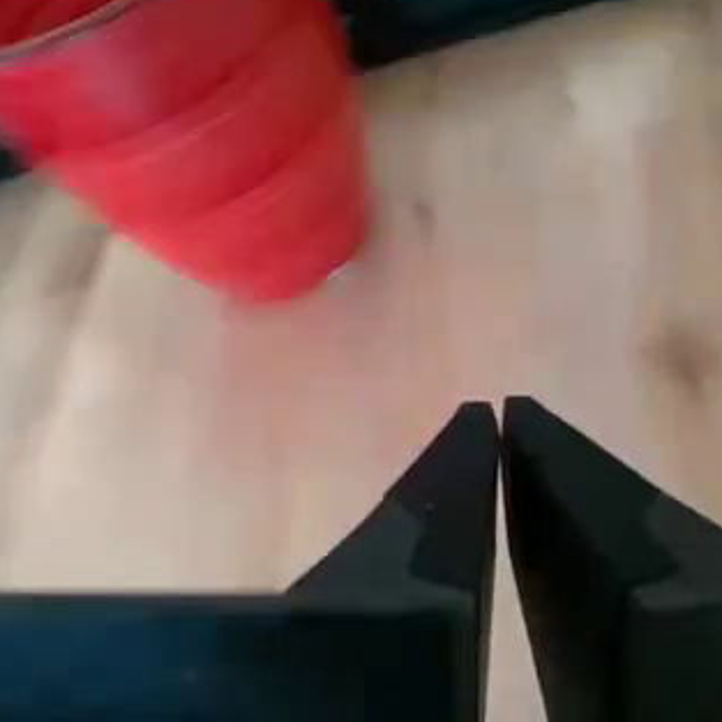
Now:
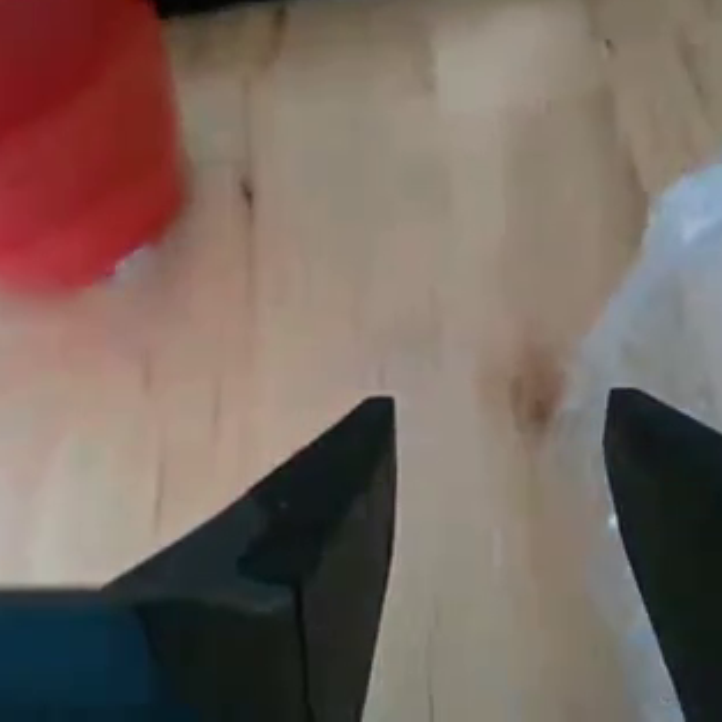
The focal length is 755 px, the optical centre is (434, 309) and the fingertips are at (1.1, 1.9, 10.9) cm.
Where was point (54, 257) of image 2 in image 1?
[283, 274]
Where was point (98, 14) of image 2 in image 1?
[322, 88]
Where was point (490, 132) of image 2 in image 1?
[624, 149]
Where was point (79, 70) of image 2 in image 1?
[312, 128]
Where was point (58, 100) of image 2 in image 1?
[297, 152]
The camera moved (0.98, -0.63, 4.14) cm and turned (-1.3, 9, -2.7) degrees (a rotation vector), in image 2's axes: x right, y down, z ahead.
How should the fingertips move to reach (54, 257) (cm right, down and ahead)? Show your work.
Same point in image 1: (283, 274)
Lens distortion: small
With the camera's turn undone = (283, 274) rotated by (1.3, -9, 2.7) degrees = (157, 245)
Shift in x = 157 − 54 = 103 px
Pixels from centre = 157 − 434 = -277 px
Depth = (focal length × move right − pixels from centre × move ahead) ÷ shift = (755 × 0.98 − (-277) × 4.14) ÷ 103 = (739.9 − (-1146.78)) ÷ 103 = 1886.68 ÷ 103 = 18.3 cm
Right of the camera = (x − centre x) × depth ÷ focal length = (54 − 434) × 18.3 ÷ 755 = -9.2 cm
Down from the camera = (y − centre y) × depth ÷ focal length = (257 − 309) × 18.3 ÷ 755 = -1.3 cm
Offset = (right, down, depth) − fingertips = (-9.2, -1.3, 18.3) − (1.1, 1.9, 10.9) = (-10.3, -3.2, 7.4) cm
Between the fingers? no
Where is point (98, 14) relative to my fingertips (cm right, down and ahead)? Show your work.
Same point in image 1: (322, 88)
Lens distortion: small
With the camera's turn undone = (322, 88) rotated by (1.3, -9, 2.7) degrees = (207, 53)
Shift in x = 207 − 98 = 109 px
Pixels from centre = 207 − 434 = -227 px
Depth = (focal length × move right − pixels from centre × move ahead) ÷ shift = (755 × 0.98 − (-227) × 4.14) ÷ 109 = (739.9 − (-939.78)) ÷ 109 = 1679.68 ÷ 109 = 15.4 cm
Right of the camera = (x − centre x) × depth ÷ focal length = (98 − 434) × 15.4 ÷ 755 = -6.9 cm
Down from the camera = (y − centre y) × depth ÷ focal length = (14 − 309) × 15.4 ÷ 755 = -6.0 cm
Offset = (right, down, depth) − fingertips = (-6.9, -6.0, 15.4) − (1.1, 1.9, 10.9) = (-8.0, -7.9, 4.5) cm
Between the fingers? no
